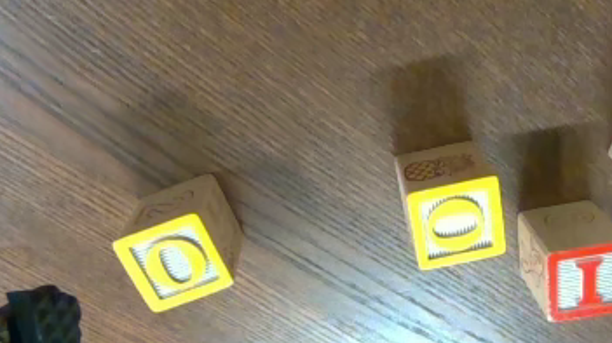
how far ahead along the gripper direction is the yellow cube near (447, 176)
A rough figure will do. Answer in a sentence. Depth-wise, along the approach, the yellow cube near (447, 176) lies in front of the fingers by 4 inches.
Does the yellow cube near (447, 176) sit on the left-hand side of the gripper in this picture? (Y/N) N.
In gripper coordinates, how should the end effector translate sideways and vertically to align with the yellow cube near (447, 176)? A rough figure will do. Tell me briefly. Move 1 inch to the right and 1 inch down.
